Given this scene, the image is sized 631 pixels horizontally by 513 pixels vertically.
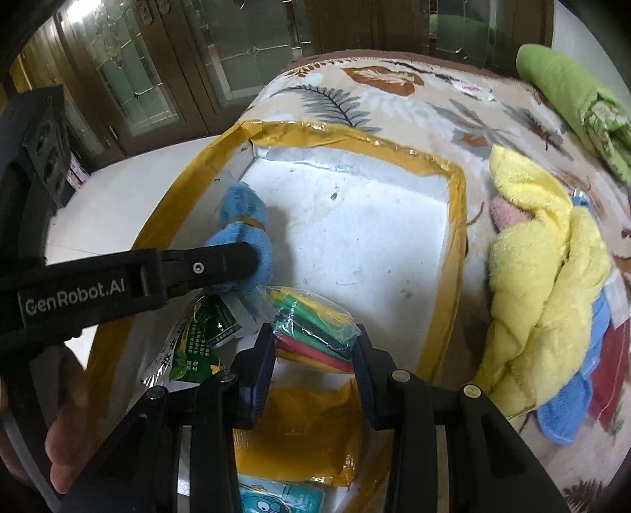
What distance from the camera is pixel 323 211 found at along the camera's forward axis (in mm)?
175

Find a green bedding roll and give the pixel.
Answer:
[572,91]

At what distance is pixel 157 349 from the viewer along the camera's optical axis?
0.15 metres

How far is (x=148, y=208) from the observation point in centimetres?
89.1

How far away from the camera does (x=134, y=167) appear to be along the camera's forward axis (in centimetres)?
114.6

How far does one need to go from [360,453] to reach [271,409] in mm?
51

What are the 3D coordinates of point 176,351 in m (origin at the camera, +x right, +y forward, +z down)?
(-0.076, 0.114, 0.046)

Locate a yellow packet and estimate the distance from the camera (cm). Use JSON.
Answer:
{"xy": [300, 430], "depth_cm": 9.4}

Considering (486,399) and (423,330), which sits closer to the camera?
(486,399)

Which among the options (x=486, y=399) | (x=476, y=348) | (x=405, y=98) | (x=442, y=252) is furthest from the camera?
(x=405, y=98)

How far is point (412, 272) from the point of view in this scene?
145 mm

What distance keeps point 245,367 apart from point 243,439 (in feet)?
0.14

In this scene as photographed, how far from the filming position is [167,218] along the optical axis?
0.499 ft

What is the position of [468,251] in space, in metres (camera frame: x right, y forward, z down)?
(0.113, 0.151, -0.012)

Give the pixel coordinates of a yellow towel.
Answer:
(544, 276)

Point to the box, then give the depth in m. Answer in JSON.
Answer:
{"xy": [458, 221], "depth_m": 0.122}

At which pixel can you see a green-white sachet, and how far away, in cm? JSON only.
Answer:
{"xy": [197, 339], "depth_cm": 12.1}

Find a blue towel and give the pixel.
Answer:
(568,414)

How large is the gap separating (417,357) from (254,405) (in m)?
0.10

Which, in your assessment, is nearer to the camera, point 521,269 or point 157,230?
point 521,269

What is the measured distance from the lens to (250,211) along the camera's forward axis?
0.14m

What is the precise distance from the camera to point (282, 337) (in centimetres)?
10.8

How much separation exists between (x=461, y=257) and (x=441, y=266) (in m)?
0.03
